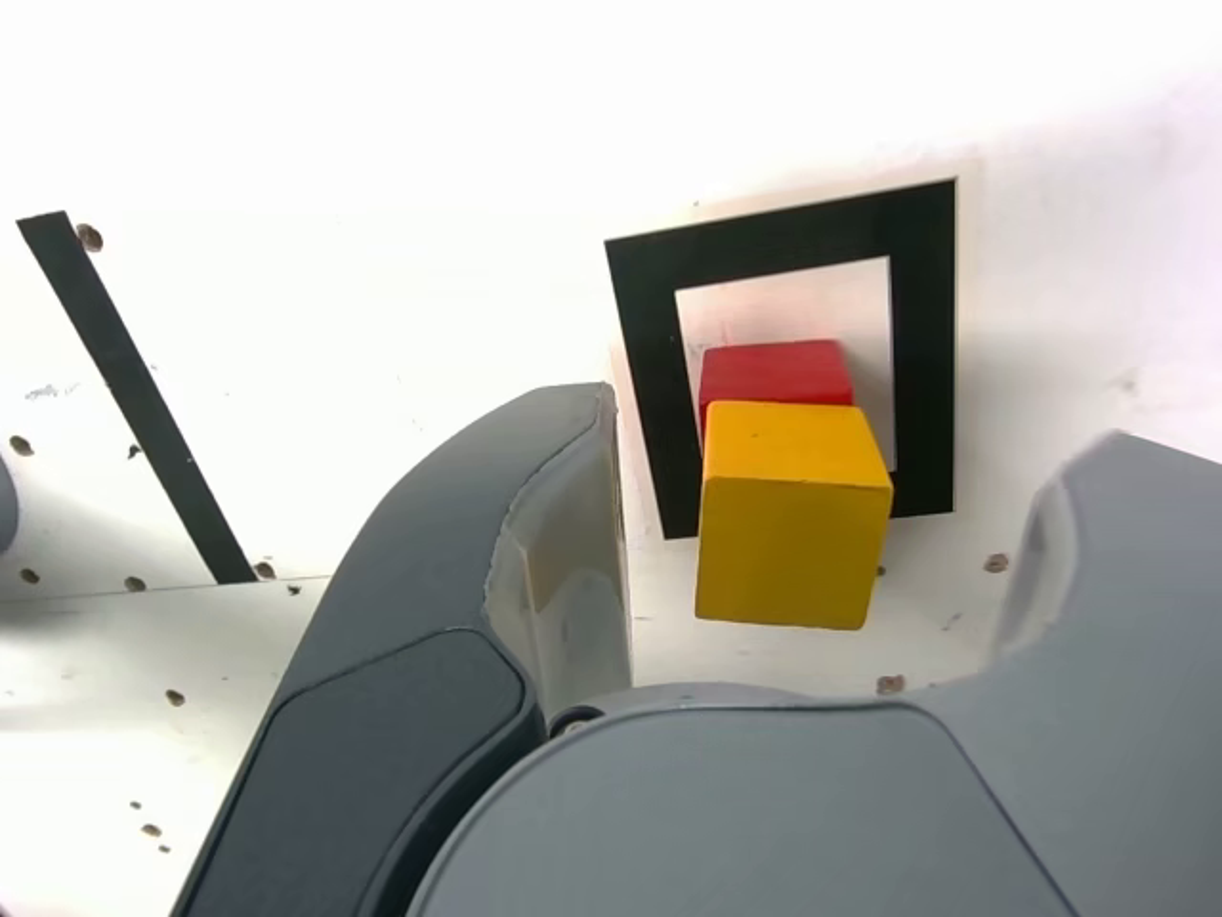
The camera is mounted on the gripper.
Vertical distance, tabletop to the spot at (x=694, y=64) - 0.00 m
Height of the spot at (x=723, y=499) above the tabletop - 0.08 m
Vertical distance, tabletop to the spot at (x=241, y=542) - 0.00 m
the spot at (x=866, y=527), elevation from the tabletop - 0.08 m
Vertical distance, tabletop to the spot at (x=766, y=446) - 0.07 m
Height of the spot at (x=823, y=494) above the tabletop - 0.08 m
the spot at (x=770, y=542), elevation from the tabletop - 0.08 m
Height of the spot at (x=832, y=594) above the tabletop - 0.08 m
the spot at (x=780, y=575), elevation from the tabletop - 0.08 m
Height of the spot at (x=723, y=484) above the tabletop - 0.08 m
